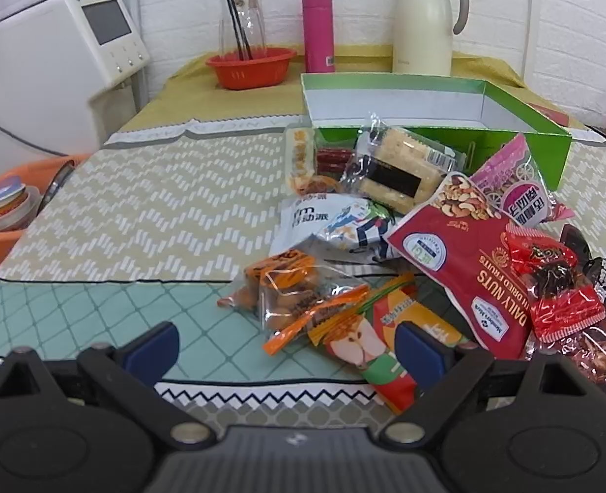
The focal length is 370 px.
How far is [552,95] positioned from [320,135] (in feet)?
2.957

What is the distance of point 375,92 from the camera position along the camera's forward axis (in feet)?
1.525

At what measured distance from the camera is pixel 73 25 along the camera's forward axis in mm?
478

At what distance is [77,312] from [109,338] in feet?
0.142

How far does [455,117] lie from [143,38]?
2.349 ft

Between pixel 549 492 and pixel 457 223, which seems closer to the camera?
pixel 549 492

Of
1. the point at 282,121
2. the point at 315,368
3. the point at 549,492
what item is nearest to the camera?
the point at 549,492

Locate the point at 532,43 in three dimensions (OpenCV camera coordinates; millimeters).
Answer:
(590, -514, 695)

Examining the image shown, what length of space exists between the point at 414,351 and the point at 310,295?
0.089 meters

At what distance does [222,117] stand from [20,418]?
0.535m

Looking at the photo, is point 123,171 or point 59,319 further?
point 123,171

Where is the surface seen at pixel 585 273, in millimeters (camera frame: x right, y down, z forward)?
(208, 21, 210)

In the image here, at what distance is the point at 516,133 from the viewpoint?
0.950 ft

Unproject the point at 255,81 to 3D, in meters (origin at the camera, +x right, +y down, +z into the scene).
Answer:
(-0.090, -0.311, 0.640)

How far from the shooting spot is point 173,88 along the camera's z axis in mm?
713

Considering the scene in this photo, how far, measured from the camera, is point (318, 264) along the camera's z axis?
20.6 cm

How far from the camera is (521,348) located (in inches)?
7.64

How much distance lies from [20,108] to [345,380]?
81.0 cm

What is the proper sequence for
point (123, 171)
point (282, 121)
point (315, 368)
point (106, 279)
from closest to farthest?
point (315, 368) → point (106, 279) → point (123, 171) → point (282, 121)

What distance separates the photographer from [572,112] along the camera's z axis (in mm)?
802

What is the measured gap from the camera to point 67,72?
0.534m

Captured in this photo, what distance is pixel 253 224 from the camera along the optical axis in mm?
307
